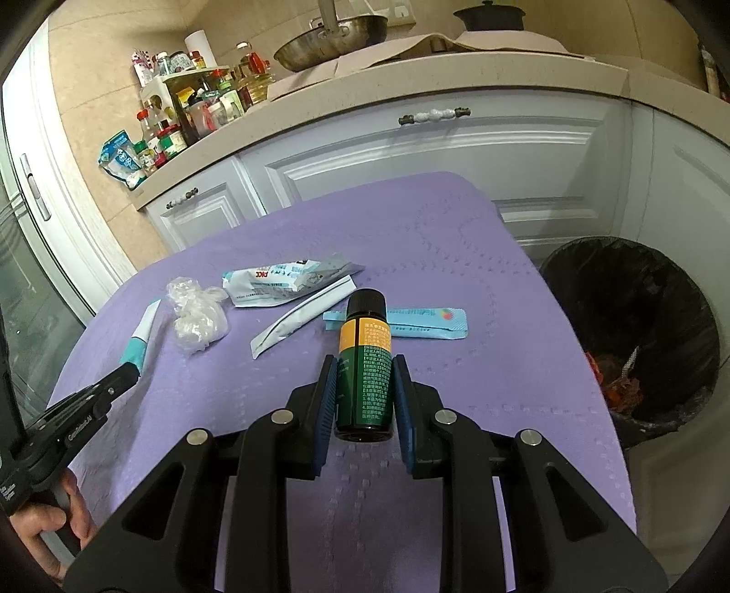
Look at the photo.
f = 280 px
- the point at 508,76 camera depth: 301 mm.
- camera depth of the point at 346,460: 125 mm.
- the point at 185,408 depth (from camera): 174 mm.
- point-to-point distance the point at 185,408–the point at 346,460: 140 mm.
- range to the point at 343,273: 216 mm.
- additional distance the point at 227,158 beyond the point at 519,166: 64 mm.
- real distance the point at 508,76 to the point at 519,166: 174 mm.
- distance camera to the point at 169,311: 296 mm.
